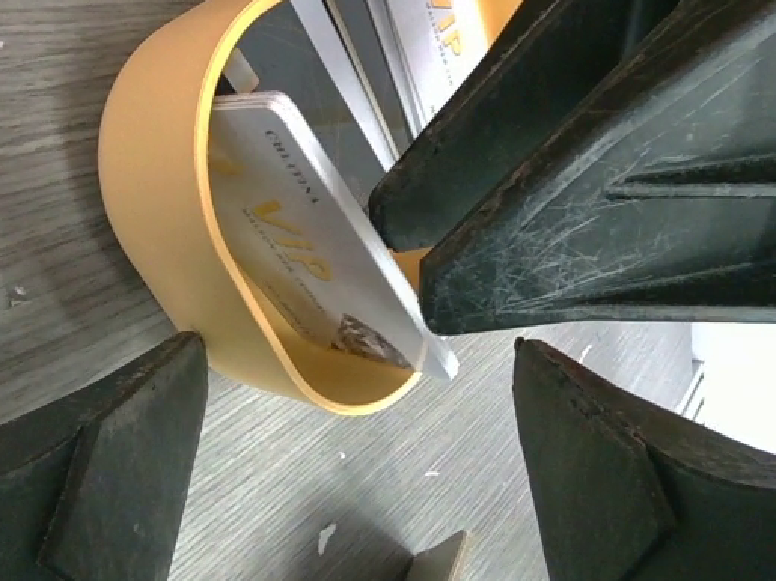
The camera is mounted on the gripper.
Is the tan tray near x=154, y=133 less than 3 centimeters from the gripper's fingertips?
No

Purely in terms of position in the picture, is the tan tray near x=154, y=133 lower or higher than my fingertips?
Higher

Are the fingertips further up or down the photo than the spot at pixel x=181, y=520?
Up

